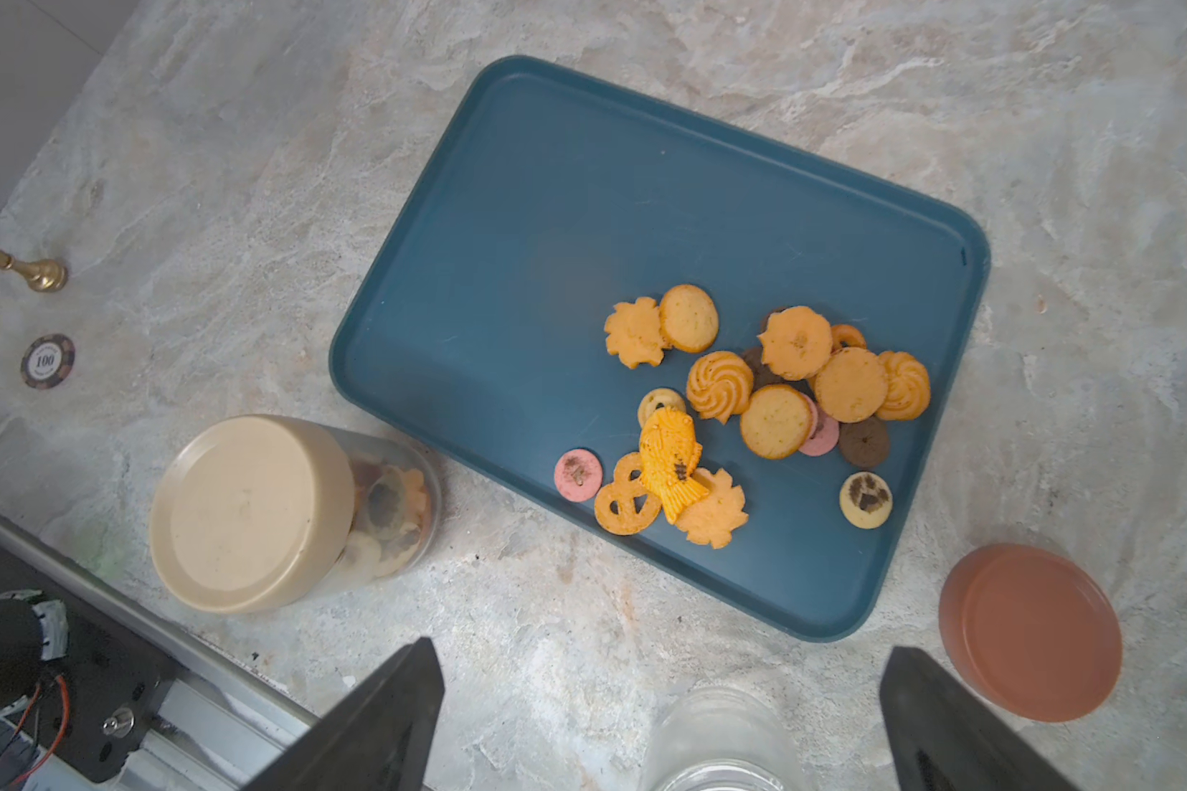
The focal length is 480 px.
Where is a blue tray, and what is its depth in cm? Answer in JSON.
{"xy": [587, 197], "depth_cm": 34.8}
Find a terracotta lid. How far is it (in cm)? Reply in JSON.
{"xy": [1026, 615], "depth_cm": 26.0}
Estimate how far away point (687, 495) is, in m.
0.276
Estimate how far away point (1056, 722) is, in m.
0.253
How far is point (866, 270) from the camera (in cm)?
31.9
